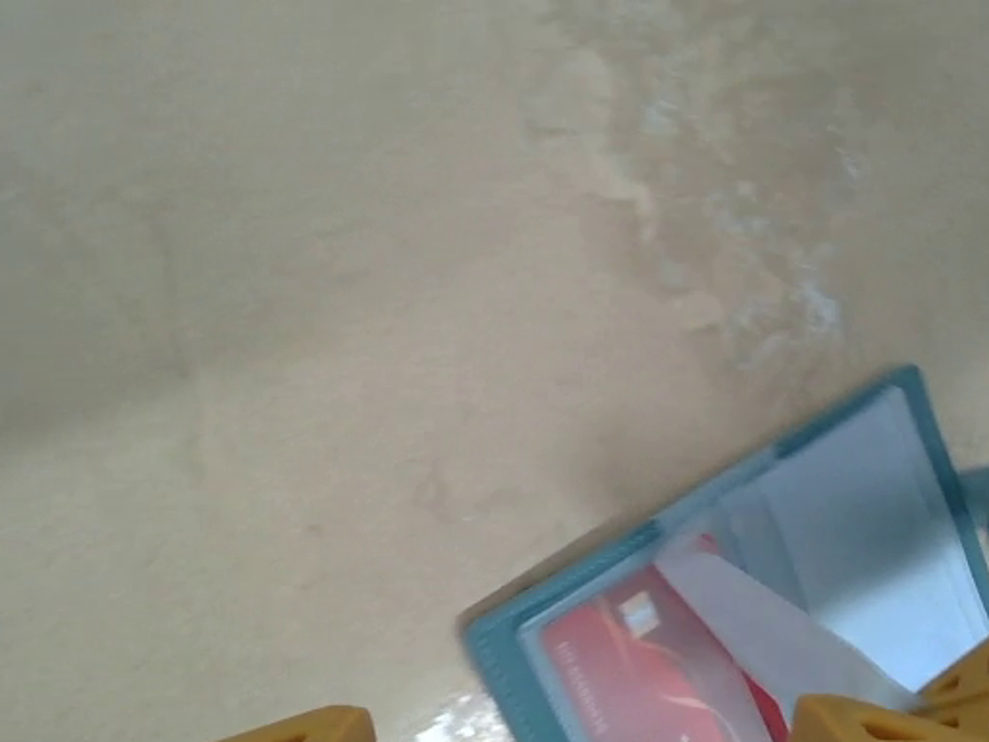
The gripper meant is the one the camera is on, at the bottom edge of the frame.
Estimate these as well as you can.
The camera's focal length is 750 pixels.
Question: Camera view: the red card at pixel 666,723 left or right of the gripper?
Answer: right

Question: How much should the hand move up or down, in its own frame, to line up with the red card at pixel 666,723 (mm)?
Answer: down: 88 mm

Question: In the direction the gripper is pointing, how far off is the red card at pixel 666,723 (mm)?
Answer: 88 mm

